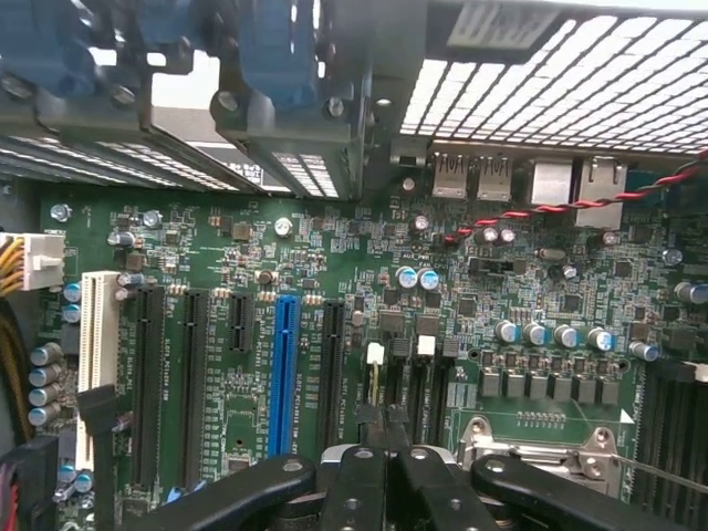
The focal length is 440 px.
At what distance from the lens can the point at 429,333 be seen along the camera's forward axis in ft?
0.609

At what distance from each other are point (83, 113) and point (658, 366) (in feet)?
0.719

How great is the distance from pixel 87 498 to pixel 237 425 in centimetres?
7.8

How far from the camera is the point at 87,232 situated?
0.636 ft

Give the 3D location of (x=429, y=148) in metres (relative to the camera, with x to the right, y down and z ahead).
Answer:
(0.029, -0.046, 0.163)

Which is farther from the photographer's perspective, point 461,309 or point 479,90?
point 461,309

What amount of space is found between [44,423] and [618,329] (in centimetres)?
25.9

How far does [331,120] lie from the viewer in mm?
82

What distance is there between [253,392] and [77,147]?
0.423ft

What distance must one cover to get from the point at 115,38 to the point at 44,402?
17.6cm

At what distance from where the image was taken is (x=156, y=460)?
0.197m

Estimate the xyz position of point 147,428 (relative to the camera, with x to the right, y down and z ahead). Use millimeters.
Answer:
(-90, 70, 190)

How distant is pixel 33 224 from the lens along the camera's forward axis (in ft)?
0.637

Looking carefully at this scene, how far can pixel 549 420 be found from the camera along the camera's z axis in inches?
7.64

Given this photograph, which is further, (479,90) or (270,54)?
(479,90)

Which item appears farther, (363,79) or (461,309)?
(461,309)

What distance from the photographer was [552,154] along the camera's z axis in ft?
0.516

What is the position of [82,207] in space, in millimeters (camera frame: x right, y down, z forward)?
(-121, -28, 193)

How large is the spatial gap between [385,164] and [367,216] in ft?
0.088

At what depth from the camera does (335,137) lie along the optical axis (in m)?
0.083

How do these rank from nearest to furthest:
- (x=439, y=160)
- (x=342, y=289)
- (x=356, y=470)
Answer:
1. (x=356, y=470)
2. (x=439, y=160)
3. (x=342, y=289)

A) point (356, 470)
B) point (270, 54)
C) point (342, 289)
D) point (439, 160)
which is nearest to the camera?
point (270, 54)

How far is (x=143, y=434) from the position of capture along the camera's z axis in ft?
0.624
